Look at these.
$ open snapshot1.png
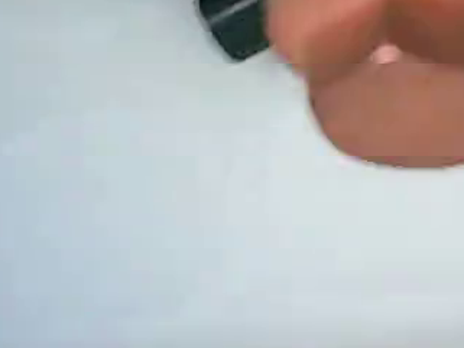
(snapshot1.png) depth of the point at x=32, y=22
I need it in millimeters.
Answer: ~287 mm.
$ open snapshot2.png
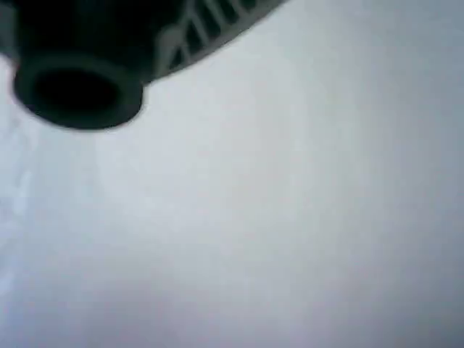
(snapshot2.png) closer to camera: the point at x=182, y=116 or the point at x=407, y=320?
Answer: The point at x=182, y=116.
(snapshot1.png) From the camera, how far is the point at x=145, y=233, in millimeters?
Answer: ~294 mm.
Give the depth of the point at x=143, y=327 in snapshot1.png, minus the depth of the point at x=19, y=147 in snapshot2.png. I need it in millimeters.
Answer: 91 mm.
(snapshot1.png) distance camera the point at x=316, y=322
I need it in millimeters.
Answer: ~302 mm.
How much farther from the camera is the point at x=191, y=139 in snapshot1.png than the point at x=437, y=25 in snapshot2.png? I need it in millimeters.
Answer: 134 mm.
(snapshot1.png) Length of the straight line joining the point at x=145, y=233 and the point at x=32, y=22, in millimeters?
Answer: ~106 mm.
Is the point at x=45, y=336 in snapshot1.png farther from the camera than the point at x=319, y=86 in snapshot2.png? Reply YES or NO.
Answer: YES.
